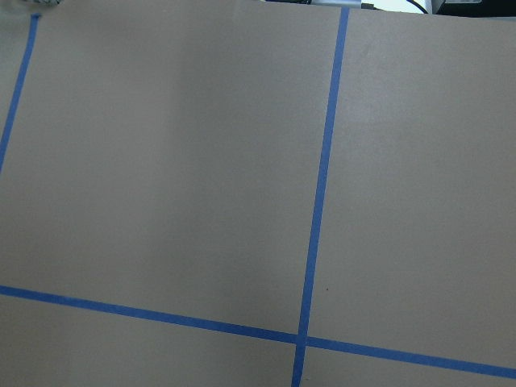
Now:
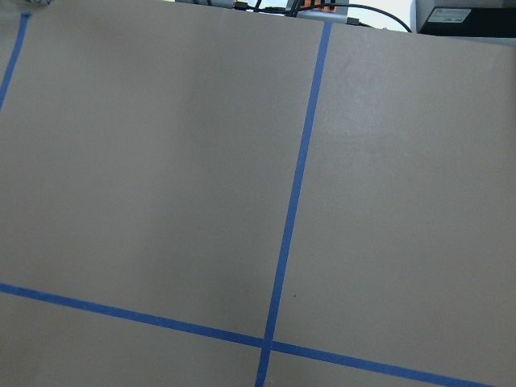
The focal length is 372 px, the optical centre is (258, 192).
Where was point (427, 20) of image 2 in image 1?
[444, 2]
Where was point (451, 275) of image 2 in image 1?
[487, 261]
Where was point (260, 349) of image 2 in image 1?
[294, 345]
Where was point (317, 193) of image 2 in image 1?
[344, 183]
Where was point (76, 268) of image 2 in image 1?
[101, 271]
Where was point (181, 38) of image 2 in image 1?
[195, 31]
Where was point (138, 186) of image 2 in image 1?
[159, 185]
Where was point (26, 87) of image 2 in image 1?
[39, 89]
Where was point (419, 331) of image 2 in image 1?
[458, 320]
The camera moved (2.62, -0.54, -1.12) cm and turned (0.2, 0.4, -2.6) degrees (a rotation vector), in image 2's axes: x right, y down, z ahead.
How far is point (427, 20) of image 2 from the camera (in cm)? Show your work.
In image 1: (444, 2)
Lens distortion: small
Without the rotation = (444, 2) rotated by (-0.2, -0.4, 2.6) degrees = (449, 13)
Shift in x = 449 − 427 = 22 px
Pixels from centre = 449 − 258 = 191 px
Depth = (focal length × move right − pixels from centre × move ahead) / shift = (372 × 2.62 − 191 × (-1.12)) / 22 = (974.64 − (-213.92)) / 22 = 1188.56 / 22 = 54.0 cm
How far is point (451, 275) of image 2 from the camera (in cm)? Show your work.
In image 1: (487, 261)
Lens distortion: small
Without the rotation = (487, 261) rotated by (-0.2, -0.4, 2.6) degrees = (480, 272)
Shift in x = 480 − 451 = 29 px
Pixels from centre = 480 − 258 = 222 px
Depth = (focal length × move right − pixels from centre × move ahead) / shift = (372 × 2.62 − 222 × (-1.12)) / 29 = (974.64 − (-248.64)) / 29 = 1223.28 / 29 = 42.2 cm
